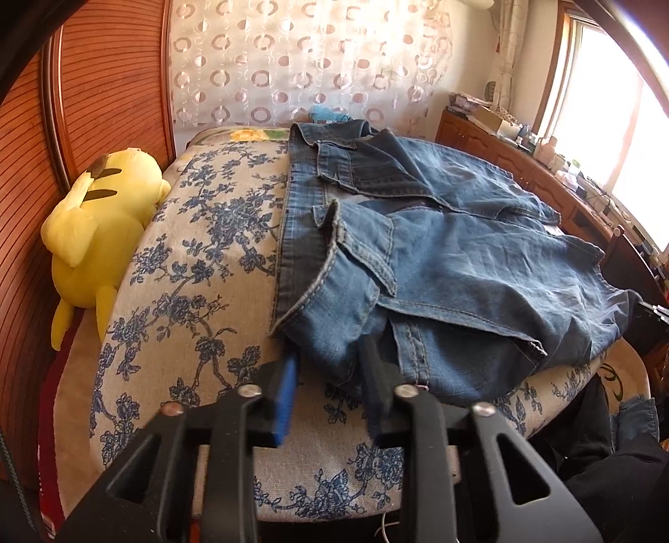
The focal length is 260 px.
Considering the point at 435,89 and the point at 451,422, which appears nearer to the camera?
the point at 451,422

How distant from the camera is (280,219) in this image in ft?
0.732

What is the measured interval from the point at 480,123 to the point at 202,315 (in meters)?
2.136

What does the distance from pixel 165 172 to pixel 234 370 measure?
35.35 inches

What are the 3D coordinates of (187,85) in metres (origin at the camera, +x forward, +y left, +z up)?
(1.297, 1.058, 1.468)

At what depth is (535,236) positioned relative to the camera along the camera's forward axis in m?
0.245

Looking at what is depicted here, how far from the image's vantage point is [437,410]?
0.208 ft

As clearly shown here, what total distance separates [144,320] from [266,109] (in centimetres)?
201.5

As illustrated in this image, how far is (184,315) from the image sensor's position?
0.145 meters

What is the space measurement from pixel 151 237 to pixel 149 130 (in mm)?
928

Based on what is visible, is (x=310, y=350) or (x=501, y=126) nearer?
(x=310, y=350)

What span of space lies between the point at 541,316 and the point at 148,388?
0.818 feet

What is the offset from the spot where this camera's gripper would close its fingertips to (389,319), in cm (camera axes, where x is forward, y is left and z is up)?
(1.2, -3.5, 1.3)

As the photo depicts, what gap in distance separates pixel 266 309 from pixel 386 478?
0.120m

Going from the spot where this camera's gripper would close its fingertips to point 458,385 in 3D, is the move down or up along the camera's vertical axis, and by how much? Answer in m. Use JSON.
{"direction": "down", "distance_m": 0.023}

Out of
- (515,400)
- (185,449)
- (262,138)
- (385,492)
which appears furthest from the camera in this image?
(262,138)

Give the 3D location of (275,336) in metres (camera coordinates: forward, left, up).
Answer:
(0.145, 0.030, -0.032)

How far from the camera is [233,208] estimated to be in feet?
0.754

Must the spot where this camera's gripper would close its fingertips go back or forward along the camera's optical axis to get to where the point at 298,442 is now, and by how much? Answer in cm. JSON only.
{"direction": "back", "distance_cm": 2.4}

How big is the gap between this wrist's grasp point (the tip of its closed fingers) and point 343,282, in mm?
35

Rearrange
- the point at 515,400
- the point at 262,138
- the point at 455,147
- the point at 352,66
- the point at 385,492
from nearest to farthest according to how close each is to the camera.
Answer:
1. the point at 385,492
2. the point at 515,400
3. the point at 262,138
4. the point at 352,66
5. the point at 455,147

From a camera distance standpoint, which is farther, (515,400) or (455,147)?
(455,147)

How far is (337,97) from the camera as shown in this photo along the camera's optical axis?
1642 millimetres

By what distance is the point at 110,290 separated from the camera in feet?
1.105

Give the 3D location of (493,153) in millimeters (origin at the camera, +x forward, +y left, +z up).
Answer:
(1362, -1143, 888)

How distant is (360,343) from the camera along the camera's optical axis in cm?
11.2

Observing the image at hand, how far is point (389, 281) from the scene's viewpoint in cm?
15.7
